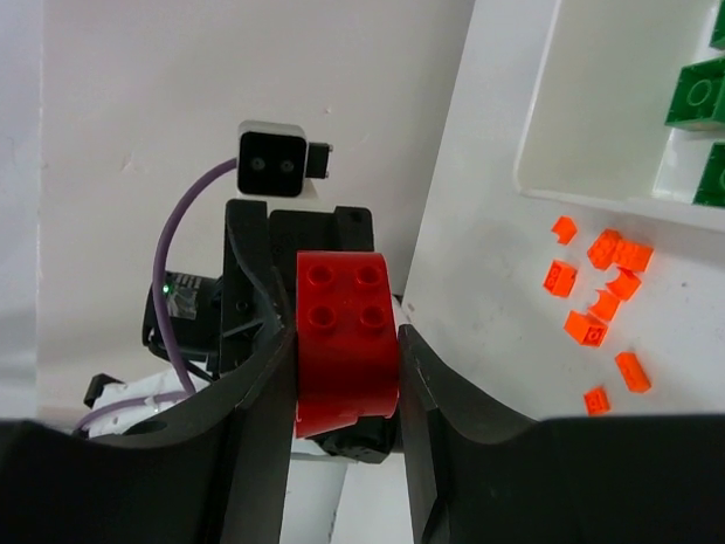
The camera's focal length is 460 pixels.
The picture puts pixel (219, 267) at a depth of 29 inches.
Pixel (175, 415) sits 3 inches from the camera.
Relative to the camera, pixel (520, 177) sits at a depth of 11 inches.
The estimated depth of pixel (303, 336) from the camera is 6 inches.
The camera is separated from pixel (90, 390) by 20 inches.
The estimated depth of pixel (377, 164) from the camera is 29 inches.
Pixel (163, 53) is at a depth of 25 inches.
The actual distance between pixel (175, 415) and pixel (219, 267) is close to 27 inches.
